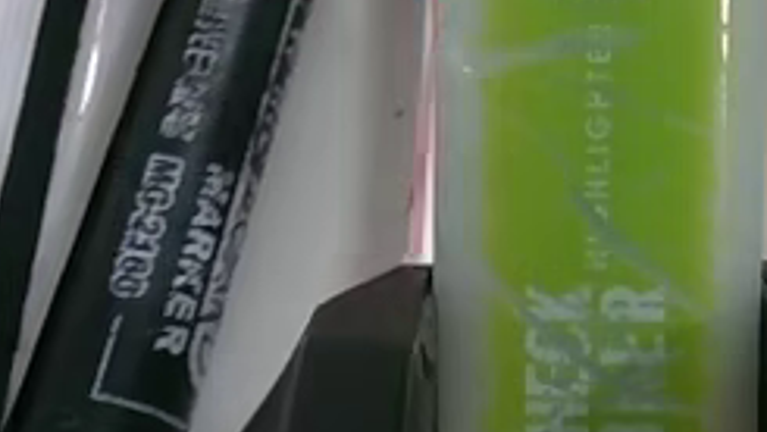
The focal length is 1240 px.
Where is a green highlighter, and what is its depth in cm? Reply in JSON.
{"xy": [602, 170], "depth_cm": 8.8}
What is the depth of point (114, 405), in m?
0.132
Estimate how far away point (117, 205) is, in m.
0.140
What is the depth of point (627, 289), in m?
0.087
